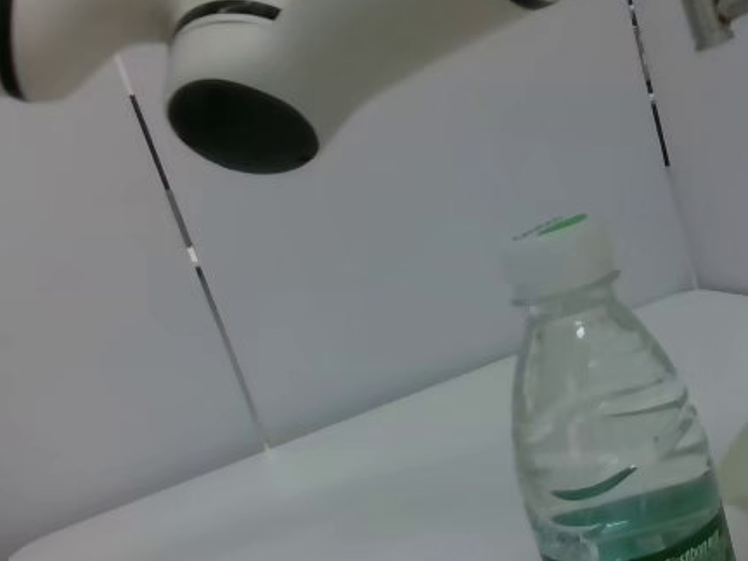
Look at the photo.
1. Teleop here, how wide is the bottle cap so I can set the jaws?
0.020 m
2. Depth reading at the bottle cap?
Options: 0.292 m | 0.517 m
0.292 m
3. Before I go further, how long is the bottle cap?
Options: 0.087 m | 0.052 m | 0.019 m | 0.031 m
0.031 m
